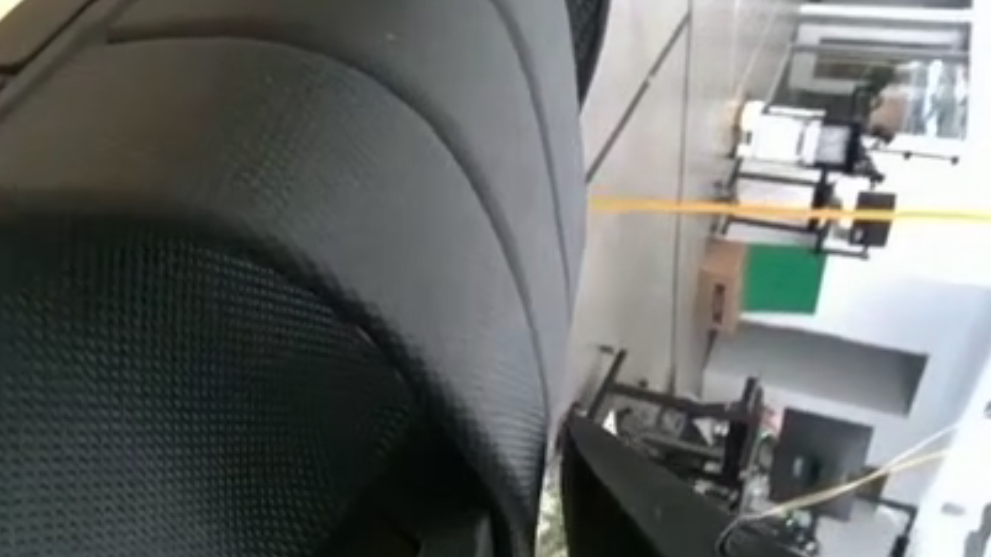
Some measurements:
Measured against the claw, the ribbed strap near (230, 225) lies left.
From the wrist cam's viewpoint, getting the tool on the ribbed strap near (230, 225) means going up.
